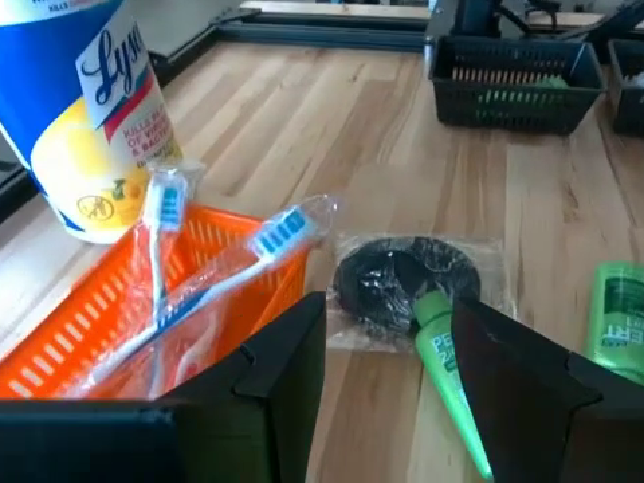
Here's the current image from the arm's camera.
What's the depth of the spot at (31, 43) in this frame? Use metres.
approx. 0.24 metres
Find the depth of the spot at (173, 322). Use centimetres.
approx. 23 centimetres
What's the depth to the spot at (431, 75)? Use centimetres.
approx. 41 centimetres
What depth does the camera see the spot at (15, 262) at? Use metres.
approx. 0.35 metres
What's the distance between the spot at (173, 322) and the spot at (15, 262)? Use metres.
approx. 0.20 metres
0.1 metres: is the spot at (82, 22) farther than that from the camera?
yes
